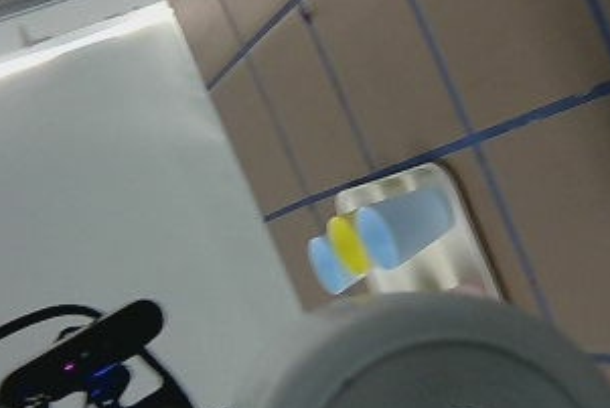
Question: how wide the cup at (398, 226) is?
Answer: Looks like 5.4 centimeters.

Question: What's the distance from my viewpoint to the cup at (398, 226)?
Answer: Depth: 88.7 centimeters.

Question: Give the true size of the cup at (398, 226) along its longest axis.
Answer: 8.9 centimeters, roughly.

